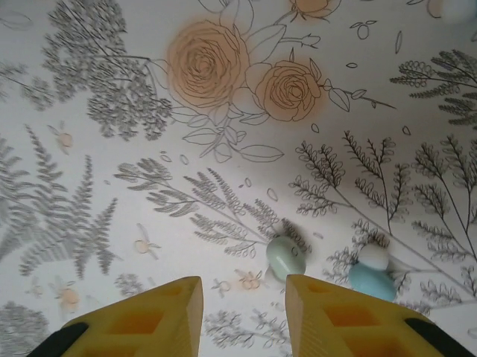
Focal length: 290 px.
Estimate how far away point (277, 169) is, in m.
0.138
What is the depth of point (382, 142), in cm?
12.5
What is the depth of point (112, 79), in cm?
14.9
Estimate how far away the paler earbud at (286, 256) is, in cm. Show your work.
True span ~ 1.6 cm
Opposite edges: (270, 265), (300, 249)
Span in pixels = sqrt((300 - 270)**2 + (265 - 249)**2) = 34 px
Distance = focal length * true span / span in pixels = 290 * 1.6 / 34 = 13.6 cm
